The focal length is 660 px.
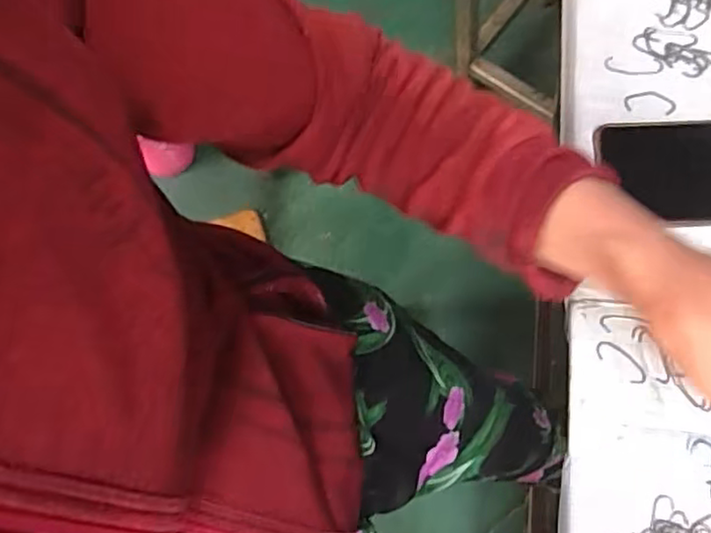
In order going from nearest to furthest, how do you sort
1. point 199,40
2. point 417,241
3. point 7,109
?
point 7,109 < point 199,40 < point 417,241

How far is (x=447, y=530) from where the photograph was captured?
3.699 ft

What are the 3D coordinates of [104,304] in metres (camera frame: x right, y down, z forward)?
(-0.083, 0.012, 0.247)

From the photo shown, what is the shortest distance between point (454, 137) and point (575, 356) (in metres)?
0.19

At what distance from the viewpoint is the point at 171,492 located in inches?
10.70

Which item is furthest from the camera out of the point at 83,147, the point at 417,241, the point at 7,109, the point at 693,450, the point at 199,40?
the point at 417,241

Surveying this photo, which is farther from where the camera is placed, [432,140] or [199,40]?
[432,140]

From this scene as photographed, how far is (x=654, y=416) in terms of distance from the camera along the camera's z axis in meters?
0.40

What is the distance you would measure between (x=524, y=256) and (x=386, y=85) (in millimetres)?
108

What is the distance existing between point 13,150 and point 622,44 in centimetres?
41.1

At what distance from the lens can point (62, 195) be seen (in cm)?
22.2

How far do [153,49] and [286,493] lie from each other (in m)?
0.26

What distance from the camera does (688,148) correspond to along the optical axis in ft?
1.40

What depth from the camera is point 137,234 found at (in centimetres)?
25.2

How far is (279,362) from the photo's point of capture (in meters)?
0.42

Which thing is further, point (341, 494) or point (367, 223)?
point (367, 223)

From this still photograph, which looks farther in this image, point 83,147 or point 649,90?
point 649,90

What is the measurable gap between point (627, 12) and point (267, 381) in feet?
1.21

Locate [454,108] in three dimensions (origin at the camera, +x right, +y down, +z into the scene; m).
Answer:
(0.049, -0.076, 0.312)

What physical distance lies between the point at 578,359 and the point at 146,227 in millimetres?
284

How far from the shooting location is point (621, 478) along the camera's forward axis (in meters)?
0.39

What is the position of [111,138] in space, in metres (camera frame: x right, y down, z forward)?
(-0.076, -0.042, 0.230)

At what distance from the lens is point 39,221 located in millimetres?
219
